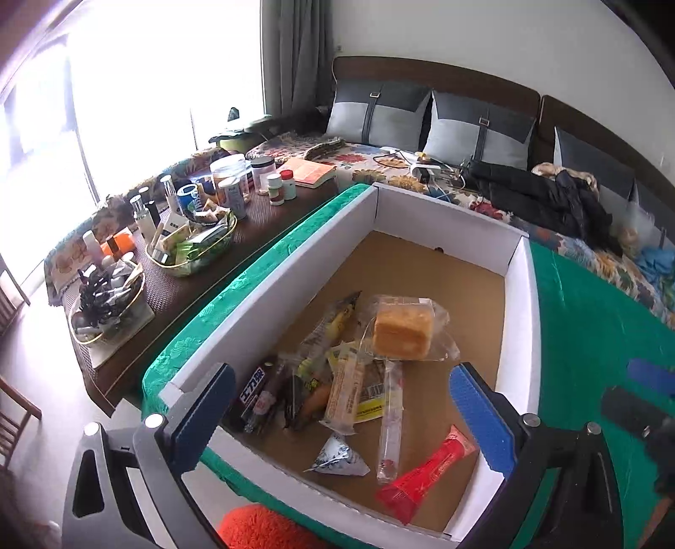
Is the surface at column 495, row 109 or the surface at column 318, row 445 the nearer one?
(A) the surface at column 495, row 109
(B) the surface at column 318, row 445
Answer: B
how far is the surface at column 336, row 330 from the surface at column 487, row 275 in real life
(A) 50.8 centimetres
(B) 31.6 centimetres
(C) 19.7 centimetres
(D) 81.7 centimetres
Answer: B
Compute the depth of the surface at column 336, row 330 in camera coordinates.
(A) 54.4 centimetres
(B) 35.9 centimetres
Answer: B
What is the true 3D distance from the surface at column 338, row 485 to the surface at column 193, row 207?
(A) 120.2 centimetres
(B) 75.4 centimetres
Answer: B
